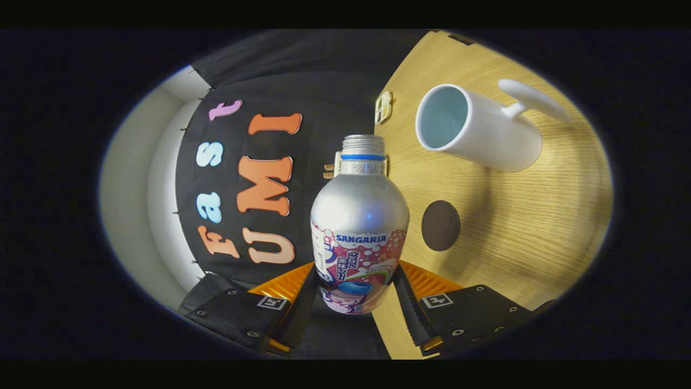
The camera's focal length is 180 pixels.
The coaster at pixel x=440, y=225 sits 220 mm from the camera.
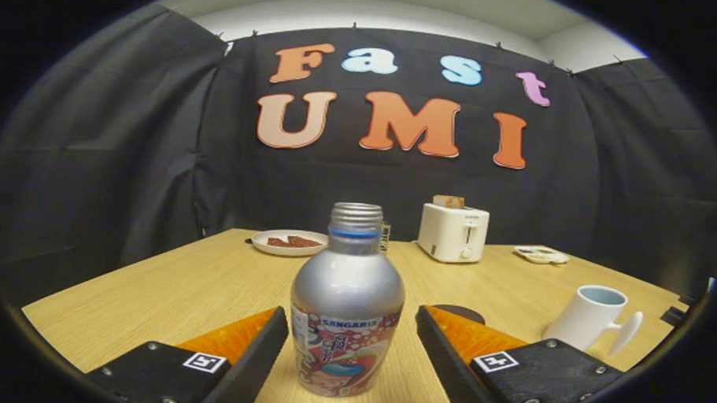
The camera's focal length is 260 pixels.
The wooden table at pixel x=167, y=298 sits 265 mm from the camera.
